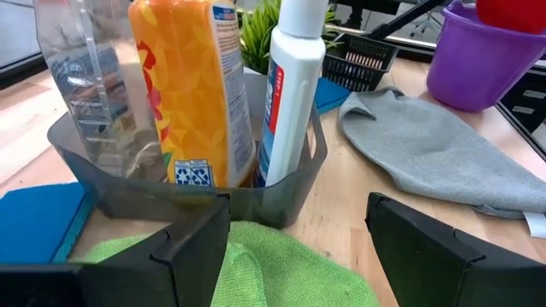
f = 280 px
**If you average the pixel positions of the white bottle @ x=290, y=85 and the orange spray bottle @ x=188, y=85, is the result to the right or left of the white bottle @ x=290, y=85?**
Left

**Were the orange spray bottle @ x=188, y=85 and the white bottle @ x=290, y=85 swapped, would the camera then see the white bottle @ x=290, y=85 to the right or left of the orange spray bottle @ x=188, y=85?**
Left

